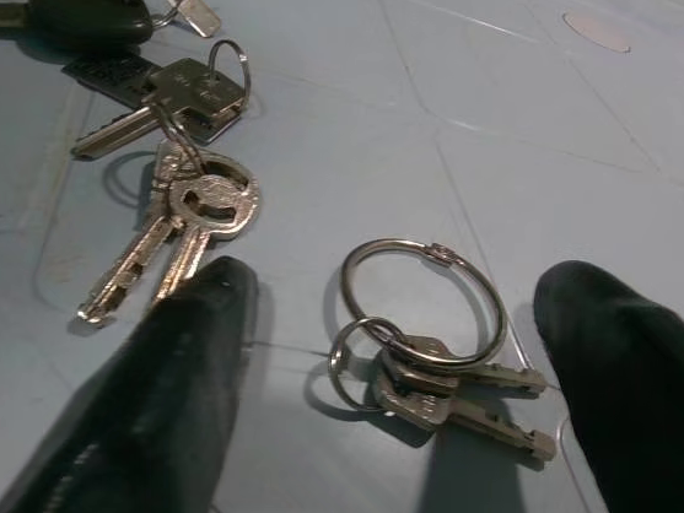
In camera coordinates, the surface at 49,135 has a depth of 13 centimetres.
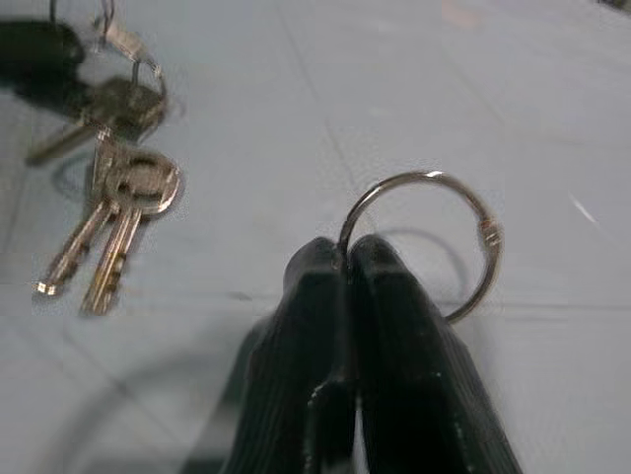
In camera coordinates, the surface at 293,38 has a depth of 23 centimetres.
